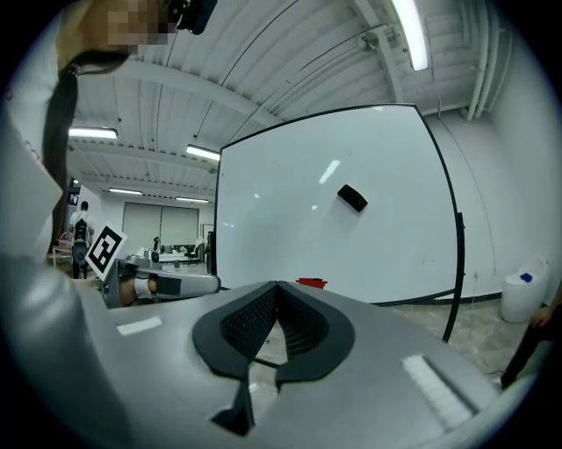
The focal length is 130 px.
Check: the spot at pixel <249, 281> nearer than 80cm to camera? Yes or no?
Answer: yes
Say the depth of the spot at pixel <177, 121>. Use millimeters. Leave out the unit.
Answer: 1457
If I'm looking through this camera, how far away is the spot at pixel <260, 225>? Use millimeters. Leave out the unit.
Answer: 582
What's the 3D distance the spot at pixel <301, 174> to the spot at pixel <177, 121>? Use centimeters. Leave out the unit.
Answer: 238.4
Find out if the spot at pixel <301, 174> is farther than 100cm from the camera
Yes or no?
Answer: no
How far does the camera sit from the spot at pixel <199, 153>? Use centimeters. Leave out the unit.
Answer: 186.6
